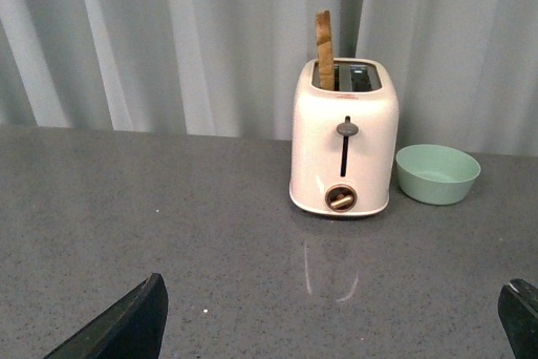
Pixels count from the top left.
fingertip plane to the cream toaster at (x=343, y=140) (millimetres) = 374
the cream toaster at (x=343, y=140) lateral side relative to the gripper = right
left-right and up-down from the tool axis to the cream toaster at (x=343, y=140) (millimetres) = 50 right; 108 down
